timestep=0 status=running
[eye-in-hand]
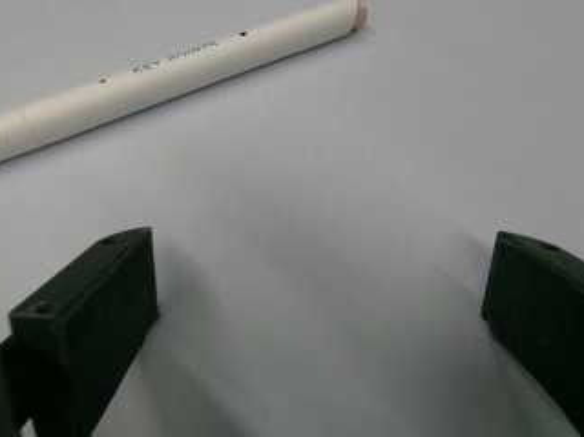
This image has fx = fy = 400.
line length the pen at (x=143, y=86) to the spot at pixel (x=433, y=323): 109 millimeters
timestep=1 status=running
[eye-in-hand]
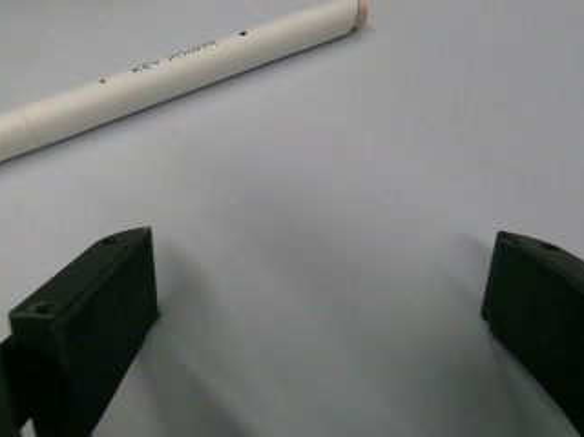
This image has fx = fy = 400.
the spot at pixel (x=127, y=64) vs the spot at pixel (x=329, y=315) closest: the spot at pixel (x=329, y=315)
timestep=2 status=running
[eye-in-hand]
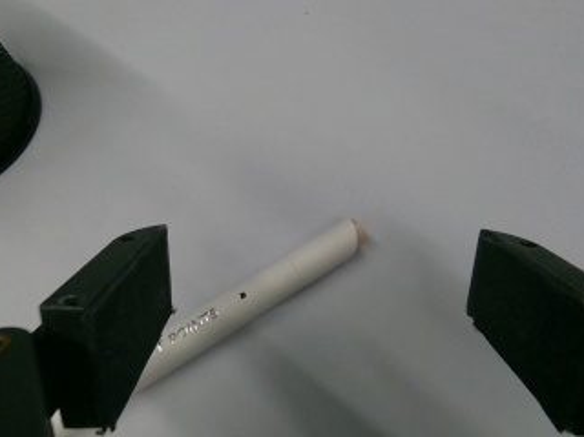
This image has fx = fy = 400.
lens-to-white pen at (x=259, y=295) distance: 133 millimeters
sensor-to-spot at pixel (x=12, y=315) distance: 139 millimeters
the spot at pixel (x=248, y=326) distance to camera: 138 millimeters
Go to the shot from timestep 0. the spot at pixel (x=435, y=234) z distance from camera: 114 millimeters
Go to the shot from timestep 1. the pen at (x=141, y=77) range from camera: 123 millimeters
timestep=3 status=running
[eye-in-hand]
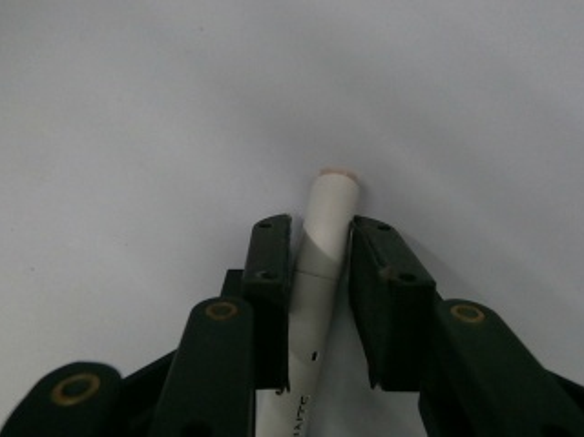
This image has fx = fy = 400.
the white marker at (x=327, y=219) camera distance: 92 millimeters
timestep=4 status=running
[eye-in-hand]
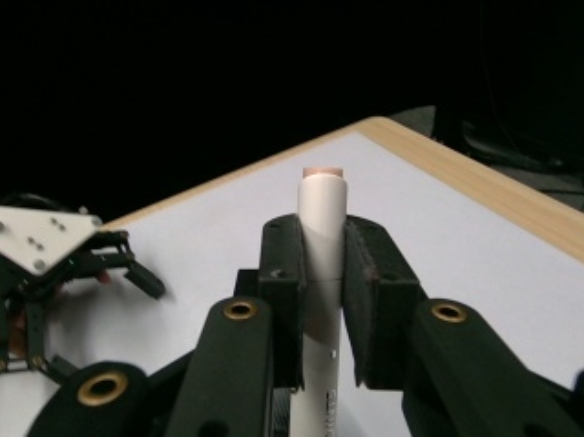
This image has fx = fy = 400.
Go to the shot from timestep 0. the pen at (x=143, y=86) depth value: 123 millimeters
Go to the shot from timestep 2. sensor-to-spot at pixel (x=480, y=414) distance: 128 millimeters
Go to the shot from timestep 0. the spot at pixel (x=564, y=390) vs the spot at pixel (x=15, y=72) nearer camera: the spot at pixel (x=564, y=390)
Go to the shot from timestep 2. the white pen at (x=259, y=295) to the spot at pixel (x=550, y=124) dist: 144 millimeters
